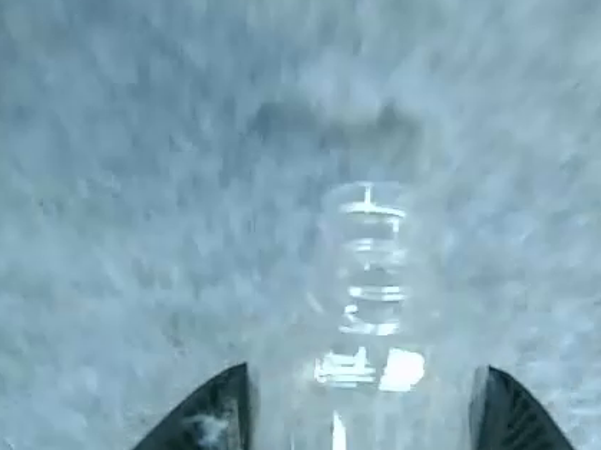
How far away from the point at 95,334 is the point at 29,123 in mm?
55

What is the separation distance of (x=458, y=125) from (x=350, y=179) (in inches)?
1.10

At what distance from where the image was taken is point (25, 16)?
0.150m

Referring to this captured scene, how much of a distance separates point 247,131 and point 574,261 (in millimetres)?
86

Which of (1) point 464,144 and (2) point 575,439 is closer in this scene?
(1) point 464,144

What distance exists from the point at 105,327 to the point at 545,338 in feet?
0.377

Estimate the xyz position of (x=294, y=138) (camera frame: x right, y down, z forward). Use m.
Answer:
(-0.001, -0.020, 0.152)

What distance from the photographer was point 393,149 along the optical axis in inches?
5.93

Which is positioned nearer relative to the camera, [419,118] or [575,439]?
[419,118]

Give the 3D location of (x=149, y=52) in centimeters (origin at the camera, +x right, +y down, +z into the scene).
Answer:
(-3.3, -3.8, 14.9)

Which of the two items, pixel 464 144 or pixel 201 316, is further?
pixel 201 316

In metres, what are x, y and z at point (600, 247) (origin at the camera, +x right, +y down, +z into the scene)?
(0.074, 0.005, 0.153)

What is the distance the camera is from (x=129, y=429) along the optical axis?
182mm

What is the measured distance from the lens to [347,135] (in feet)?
0.494

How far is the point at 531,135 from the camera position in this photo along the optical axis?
14.7 centimetres

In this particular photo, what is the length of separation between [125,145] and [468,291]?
9.0 cm

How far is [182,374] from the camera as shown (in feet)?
0.576

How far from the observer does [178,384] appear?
17.7cm

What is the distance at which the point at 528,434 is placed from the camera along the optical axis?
0.322 feet

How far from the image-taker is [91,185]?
0.161 m
